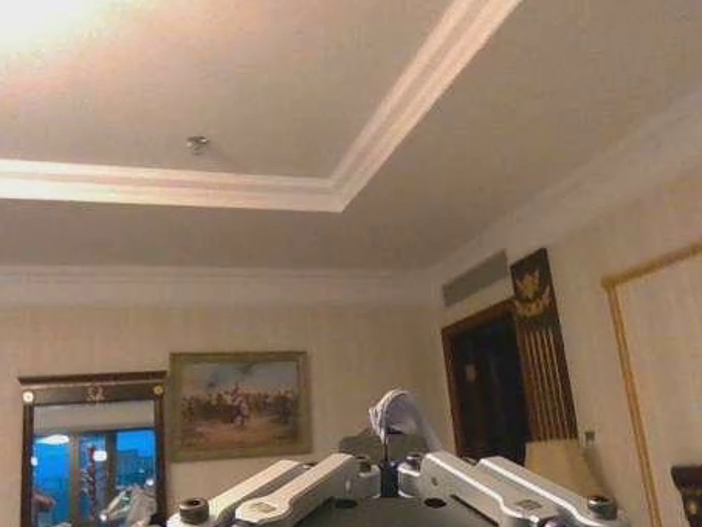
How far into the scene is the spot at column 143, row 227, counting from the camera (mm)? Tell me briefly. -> The spot at column 143, row 227 lies at roughly 3029mm from the camera.
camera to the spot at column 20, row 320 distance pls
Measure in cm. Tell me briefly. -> From where the picture was taken, the spot at column 20, row 320 is about 333cm away.
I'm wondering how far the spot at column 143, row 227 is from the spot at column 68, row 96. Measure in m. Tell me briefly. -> From the spot at column 68, row 96 to the spot at column 143, row 227 it is 0.97m.
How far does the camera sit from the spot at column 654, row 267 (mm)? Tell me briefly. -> The distance from the camera to the spot at column 654, row 267 is 2497mm.
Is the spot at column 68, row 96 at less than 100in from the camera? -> yes
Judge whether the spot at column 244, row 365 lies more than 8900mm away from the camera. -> no
